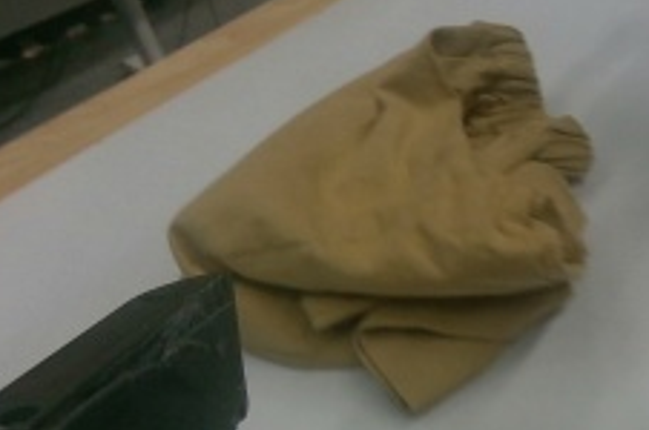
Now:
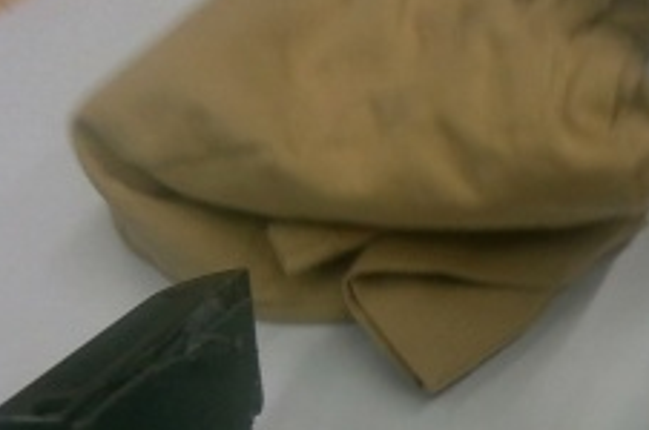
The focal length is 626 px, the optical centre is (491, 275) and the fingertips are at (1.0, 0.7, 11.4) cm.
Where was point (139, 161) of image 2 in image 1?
[215, 253]
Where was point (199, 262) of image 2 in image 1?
[254, 325]
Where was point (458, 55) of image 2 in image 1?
[431, 184]
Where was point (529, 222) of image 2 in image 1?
[478, 291]
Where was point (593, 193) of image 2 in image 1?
[516, 271]
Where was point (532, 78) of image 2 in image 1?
[478, 200]
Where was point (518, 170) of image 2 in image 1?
[468, 256]
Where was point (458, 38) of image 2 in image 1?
[432, 173]
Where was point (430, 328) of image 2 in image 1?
[414, 367]
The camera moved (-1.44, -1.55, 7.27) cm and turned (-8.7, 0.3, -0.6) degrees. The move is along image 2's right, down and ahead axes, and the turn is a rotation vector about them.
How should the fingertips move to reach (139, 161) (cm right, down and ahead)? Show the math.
In image 1: (215, 253)
Lens distortion: small
Without the rotation = (215, 253) rotated by (8.7, -0.3, 0.6) degrees = (207, 153)
Parallax in x = 207 - 139 = 68 px
Pixels from centre = 207 - 491 = -284 px
Depth = (focal length * move right - pixels from centre * move ahead) / parallax = (626 * (-1.44) - (-284) * 7.27) / 68 = (-901.44 - (-2064.68)) / 68 = 1163.24 / 68 = 17.1 cm
Right of the camera = (x - centre x) * depth / focal length = (139 - 491) * 17.1 / 626 = -9.6 cm
Down from the camera = (y - centre y) * depth / focal length = (161 - 275) * 17.1 / 626 = -3.1 cm
Offset = (right, down, depth) - fingertips = (-9.6, -3.1, 17.1) - (1.0, 0.7, 11.4) = (-10.6, -3.8, 5.7) cm
Between the fingers? no
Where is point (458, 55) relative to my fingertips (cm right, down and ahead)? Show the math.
In image 1: (431, 184)
Lens distortion: small
Without the rotation = (431, 184) rotated by (8.7, -0.3, 0.6) degrees = (427, 83)
Parallax in x = 427 - 458 = -31 px
Pixels from centre = 427 - 491 = -64 px
Depth = (focal length * move right - pixels from centre * move ahead) / parallax = (626 * (-1.44) - (-64) * 7.27) / (-31) = (-901.44 - (-465.28)) / (-31) = -436.16 / (-31) = 14.1 cm
Right of the camera = (x - centre x) * depth / focal length = (458 - 491) * 14.1 / 626 = -0.7 cm
Down from the camera = (y - centre y) * depth / focal length = (55 - 275) * 14.1 / 626 = -5.0 cm
Offset = (right, down, depth) - fingertips = (-0.7, -5.0, 14.1) - (1.0, 0.7, 11.4) = (-1.7, -5.7, 2.7) cm
Between the fingers? no
